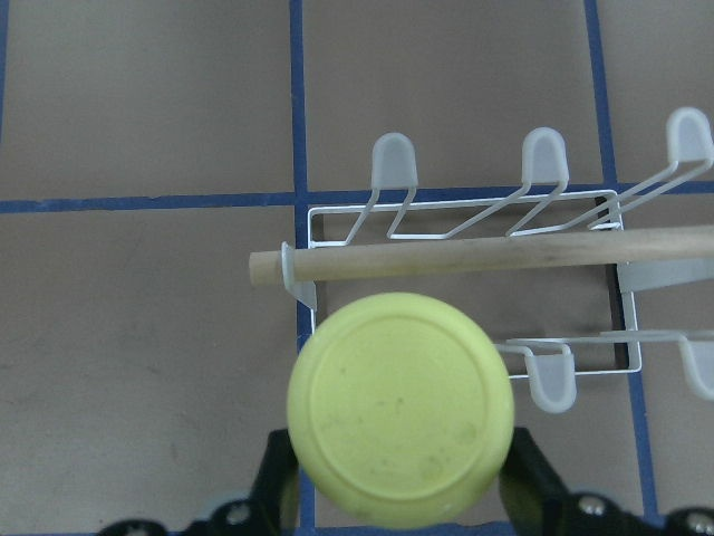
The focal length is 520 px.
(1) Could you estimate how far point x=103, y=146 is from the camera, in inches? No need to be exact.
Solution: Maybe 16 in.
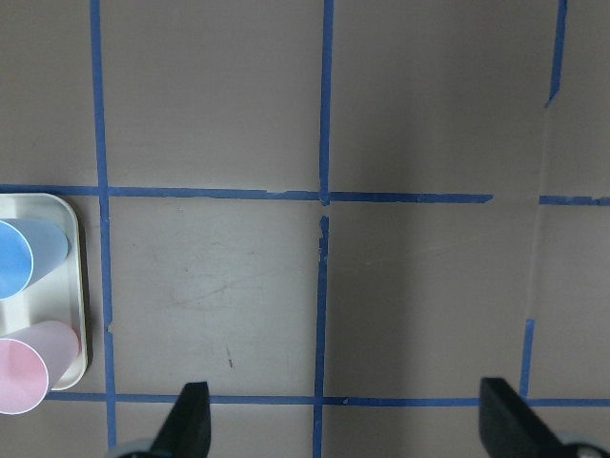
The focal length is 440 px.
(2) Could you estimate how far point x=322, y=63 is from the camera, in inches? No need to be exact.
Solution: Maybe 18 in.
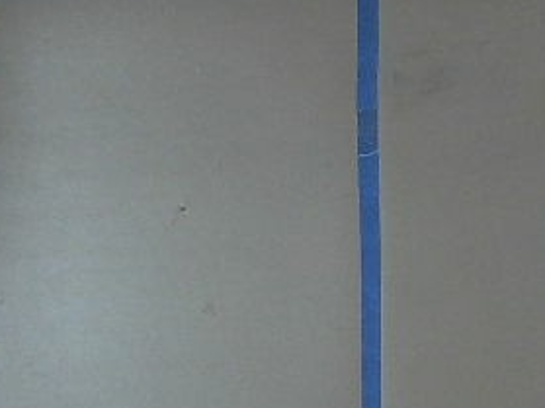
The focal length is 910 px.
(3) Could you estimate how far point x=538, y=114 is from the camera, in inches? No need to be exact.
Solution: Maybe 17 in.
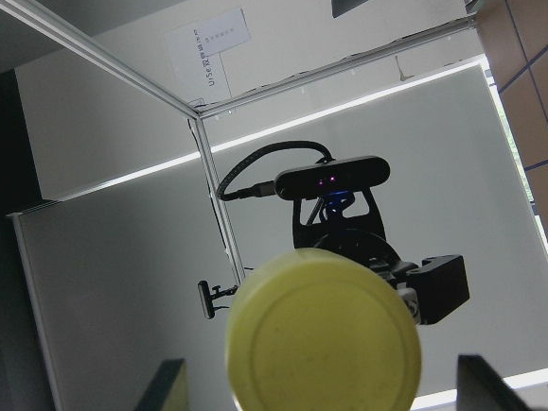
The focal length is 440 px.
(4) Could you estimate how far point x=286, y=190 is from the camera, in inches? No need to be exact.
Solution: Maybe 14 in.
